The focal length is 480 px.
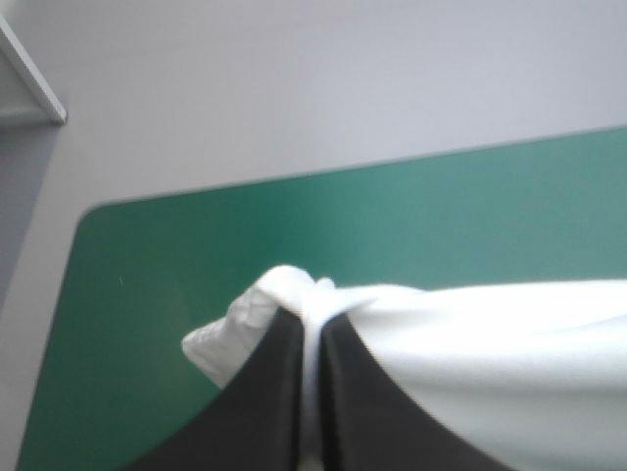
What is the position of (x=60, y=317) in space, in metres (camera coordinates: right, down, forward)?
(-0.296, 0.126, 0.582)

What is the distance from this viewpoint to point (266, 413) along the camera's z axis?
0.072 m

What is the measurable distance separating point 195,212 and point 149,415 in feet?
0.836

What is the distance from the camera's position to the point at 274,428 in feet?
0.223

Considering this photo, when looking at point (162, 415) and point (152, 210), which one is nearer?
point (162, 415)

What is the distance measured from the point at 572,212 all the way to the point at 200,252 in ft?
1.454

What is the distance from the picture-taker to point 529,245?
543mm

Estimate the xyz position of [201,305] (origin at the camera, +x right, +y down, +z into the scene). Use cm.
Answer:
(-12.5, 10.9, 56.1)

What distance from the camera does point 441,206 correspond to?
23.30 inches

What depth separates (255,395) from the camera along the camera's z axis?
77 millimetres

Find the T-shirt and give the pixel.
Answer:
(471, 333)

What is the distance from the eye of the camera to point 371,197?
616 mm

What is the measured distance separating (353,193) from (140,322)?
0.299m

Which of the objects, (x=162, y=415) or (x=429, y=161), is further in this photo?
(x=429, y=161)

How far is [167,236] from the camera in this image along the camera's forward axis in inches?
24.76

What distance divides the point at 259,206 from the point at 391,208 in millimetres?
171

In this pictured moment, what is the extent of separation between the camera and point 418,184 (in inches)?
24.26
